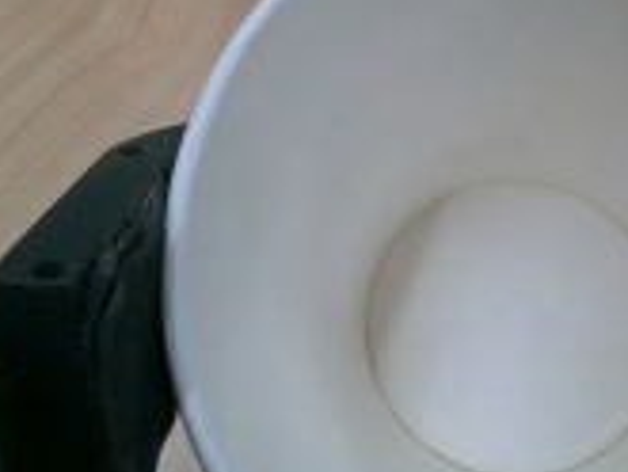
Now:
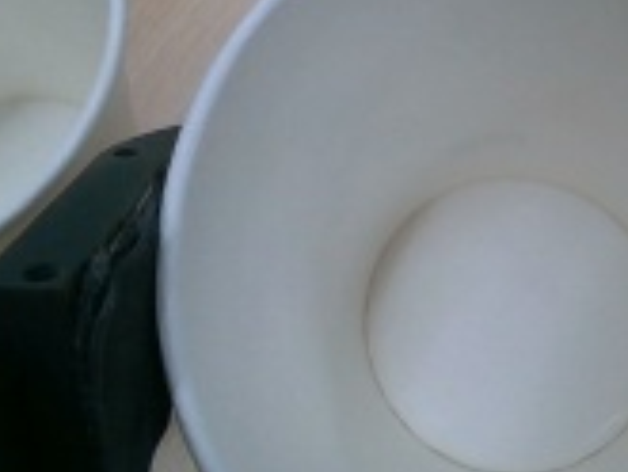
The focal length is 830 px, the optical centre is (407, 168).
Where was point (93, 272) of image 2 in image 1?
on the gripper
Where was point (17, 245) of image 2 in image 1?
on the gripper
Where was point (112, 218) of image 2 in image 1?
on the gripper
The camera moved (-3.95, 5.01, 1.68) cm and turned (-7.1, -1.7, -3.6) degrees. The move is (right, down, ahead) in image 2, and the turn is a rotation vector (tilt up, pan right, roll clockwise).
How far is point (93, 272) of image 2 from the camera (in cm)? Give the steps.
Same point in image 1: it moves with the camera, so can't triangulate
Depth: about 7.0 cm
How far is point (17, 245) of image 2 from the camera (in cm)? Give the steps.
Same point in image 1: it moves with the camera, so can't triangulate
Depth: about 7.2 cm
